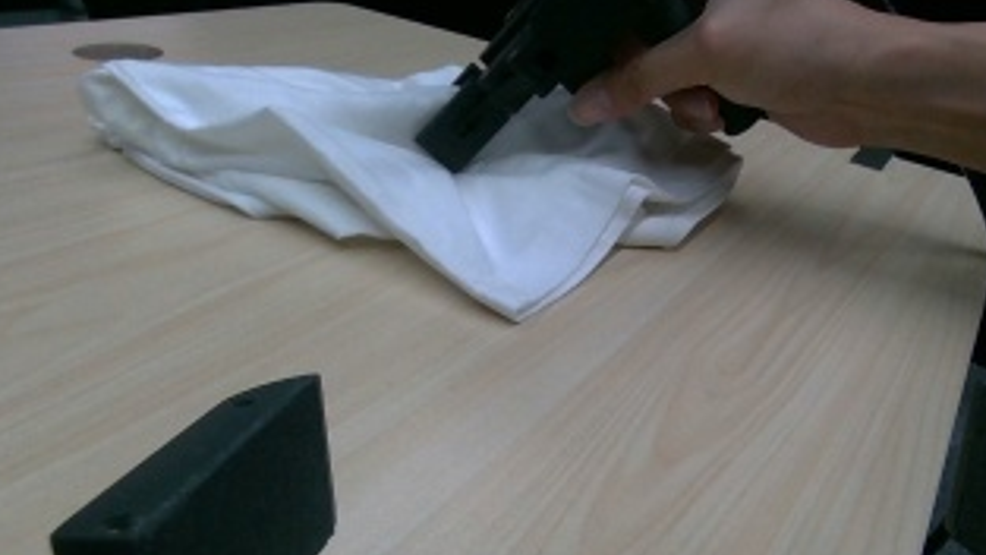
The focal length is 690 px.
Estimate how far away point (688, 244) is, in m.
0.307
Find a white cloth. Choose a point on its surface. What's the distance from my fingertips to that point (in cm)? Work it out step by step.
Where the fingertips would meet: at (638, 402), depth ≈ 11.4 cm
White cloth: at (275, 140), depth ≈ 27.9 cm
Forward = object depth − fingertip depth = 27.9 − 11.4 = 16.5 cm
Right of the fingertips ≈ -13.4 cm
Down from the fingertips ≈ -9.6 cm
Straight-line distance = √(forward² + right² + down²) = √(16.5² + (-13.4)² + (-9.6)²) = 23.3 cm
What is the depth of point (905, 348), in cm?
25.7
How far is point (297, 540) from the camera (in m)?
0.087
